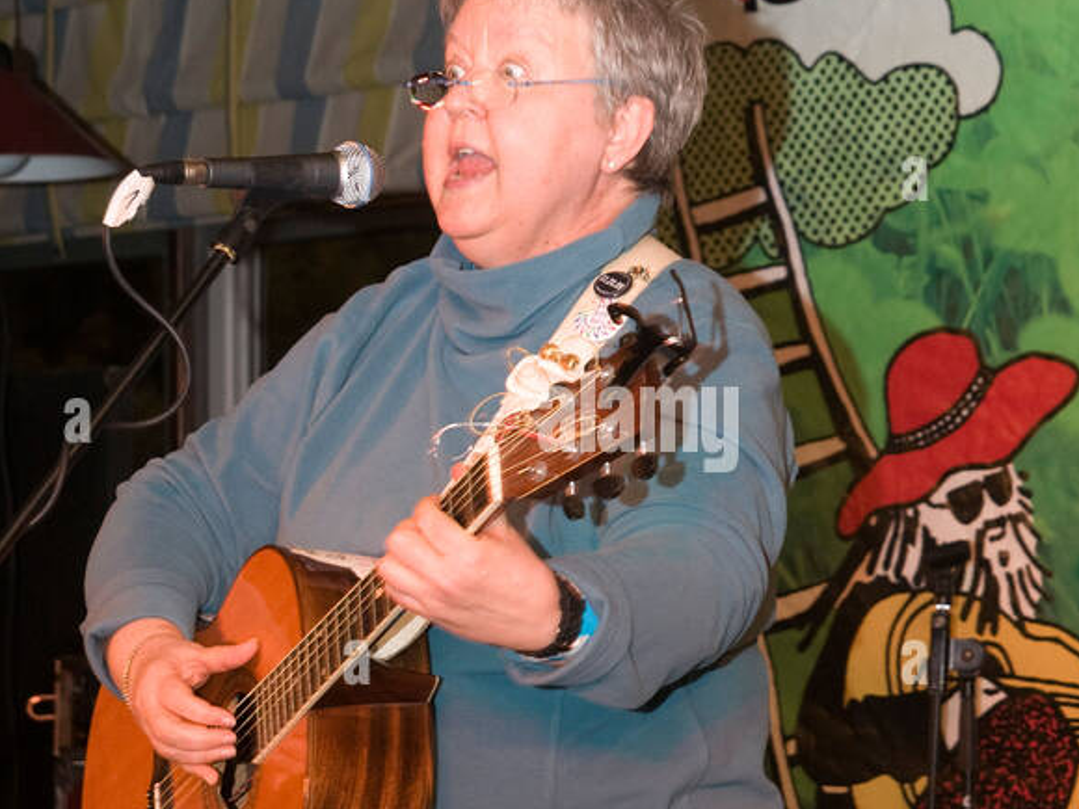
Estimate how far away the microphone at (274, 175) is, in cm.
285.7
